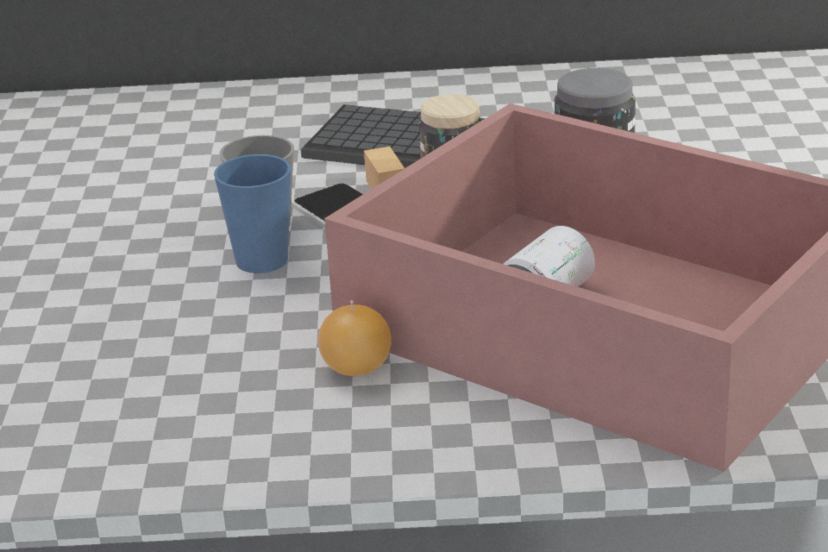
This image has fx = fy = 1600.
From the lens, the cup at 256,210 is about 1.6 metres away.
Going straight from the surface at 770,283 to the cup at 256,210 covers 0.5 metres.
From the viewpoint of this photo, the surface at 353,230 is 1.4 metres away.
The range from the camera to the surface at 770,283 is 1.5 metres.
